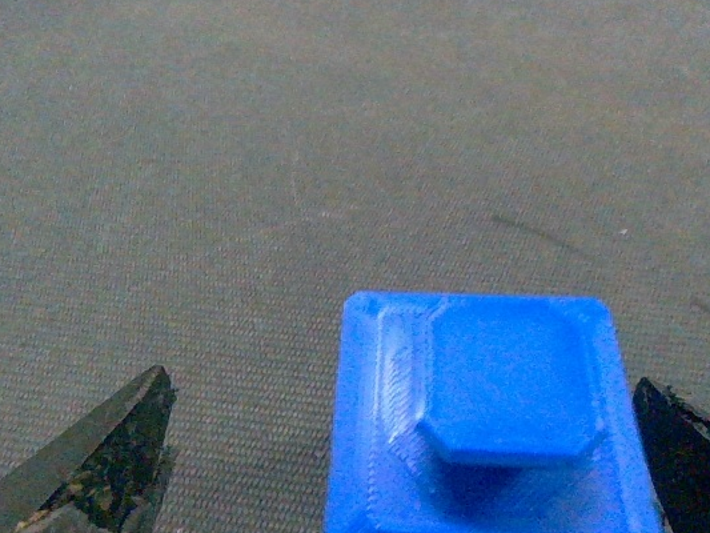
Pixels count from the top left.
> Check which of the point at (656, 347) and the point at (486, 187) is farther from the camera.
point at (486, 187)
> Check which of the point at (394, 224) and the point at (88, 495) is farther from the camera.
point at (394, 224)
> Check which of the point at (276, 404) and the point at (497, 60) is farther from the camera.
point at (497, 60)
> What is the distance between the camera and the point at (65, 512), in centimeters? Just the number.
6.7
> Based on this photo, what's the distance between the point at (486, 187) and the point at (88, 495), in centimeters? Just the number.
17.0
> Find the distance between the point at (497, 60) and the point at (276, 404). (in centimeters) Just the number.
19.9
